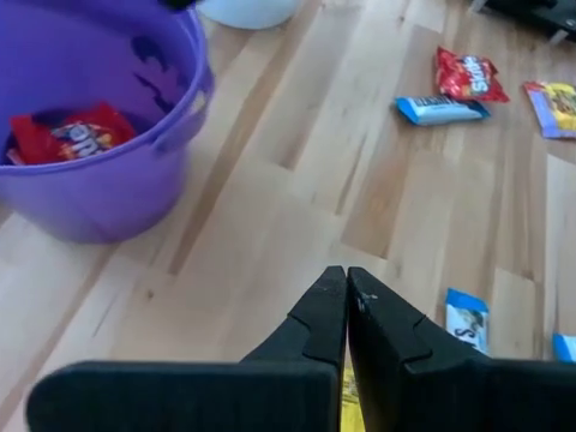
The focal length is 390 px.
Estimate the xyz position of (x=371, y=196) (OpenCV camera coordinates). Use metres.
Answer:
(0.068, -0.016, 0.312)

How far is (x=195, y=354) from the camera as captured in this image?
0.241 metres

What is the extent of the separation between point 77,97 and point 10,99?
4.0 centimetres

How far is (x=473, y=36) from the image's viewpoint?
42.9cm

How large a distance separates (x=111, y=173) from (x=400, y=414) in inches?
6.19

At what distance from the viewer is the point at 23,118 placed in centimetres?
26.2

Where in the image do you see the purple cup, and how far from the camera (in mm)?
[59, 132], 259 mm

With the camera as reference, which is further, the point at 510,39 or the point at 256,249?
the point at 510,39

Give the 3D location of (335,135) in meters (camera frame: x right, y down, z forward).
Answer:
(0.041, -0.070, 0.334)

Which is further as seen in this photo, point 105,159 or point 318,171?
point 318,171

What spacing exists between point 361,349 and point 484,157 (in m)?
0.325

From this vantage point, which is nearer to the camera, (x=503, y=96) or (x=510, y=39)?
(x=503, y=96)

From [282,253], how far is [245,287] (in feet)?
0.117

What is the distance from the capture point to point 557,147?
371 mm

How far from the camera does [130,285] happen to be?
25.4 cm

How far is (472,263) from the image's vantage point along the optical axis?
0.978ft

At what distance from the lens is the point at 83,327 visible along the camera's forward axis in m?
0.240

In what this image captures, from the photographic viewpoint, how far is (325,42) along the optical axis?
0.385 metres
